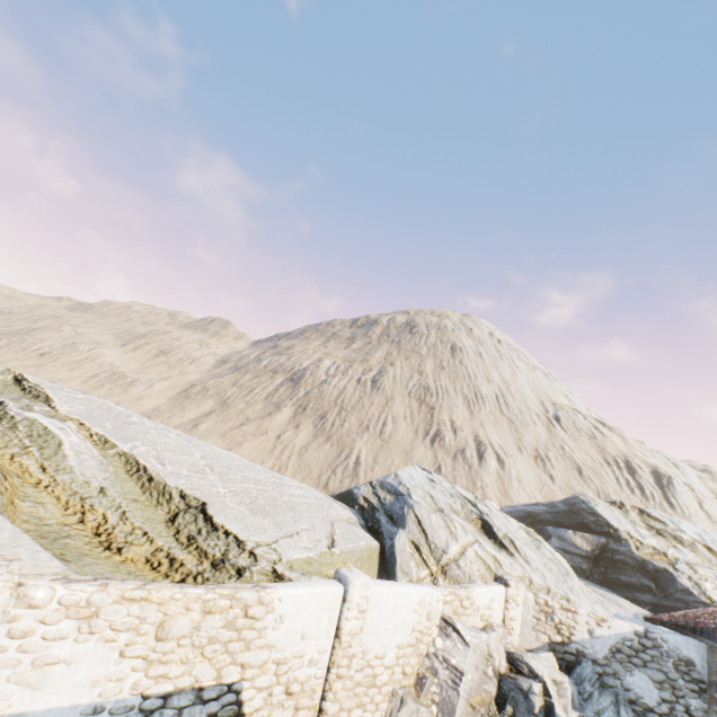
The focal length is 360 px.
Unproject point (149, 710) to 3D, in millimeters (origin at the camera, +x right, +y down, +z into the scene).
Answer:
(-3320, 5616, 5694)

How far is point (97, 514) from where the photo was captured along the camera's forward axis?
29.8ft

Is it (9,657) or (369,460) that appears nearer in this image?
(9,657)

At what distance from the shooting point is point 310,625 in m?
7.41

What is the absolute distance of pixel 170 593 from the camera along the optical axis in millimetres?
6030

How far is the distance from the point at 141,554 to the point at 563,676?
12.1 m

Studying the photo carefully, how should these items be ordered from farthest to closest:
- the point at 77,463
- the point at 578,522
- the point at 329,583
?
1. the point at 578,522
2. the point at 77,463
3. the point at 329,583

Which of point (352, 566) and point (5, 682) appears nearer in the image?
point (5, 682)

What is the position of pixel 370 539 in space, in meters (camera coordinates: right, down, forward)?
(0.43, 6.47, 12.77)

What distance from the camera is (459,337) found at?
7808cm

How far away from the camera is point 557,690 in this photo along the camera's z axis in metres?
9.80

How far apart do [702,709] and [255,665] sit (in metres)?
12.9

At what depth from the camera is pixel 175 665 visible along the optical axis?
5955mm

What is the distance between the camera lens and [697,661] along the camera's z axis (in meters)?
10.5

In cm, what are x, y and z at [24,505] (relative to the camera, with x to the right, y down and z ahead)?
(-774, 344, 834)

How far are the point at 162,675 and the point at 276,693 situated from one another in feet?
7.62

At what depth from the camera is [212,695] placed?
6.25 m

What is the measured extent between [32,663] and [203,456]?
763 centimetres

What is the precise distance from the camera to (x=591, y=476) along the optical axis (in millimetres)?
46418

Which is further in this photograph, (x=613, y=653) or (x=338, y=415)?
(x=338, y=415)

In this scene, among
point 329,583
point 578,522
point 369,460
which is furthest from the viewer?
point 369,460

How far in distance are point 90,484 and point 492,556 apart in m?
12.9

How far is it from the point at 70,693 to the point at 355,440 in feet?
136
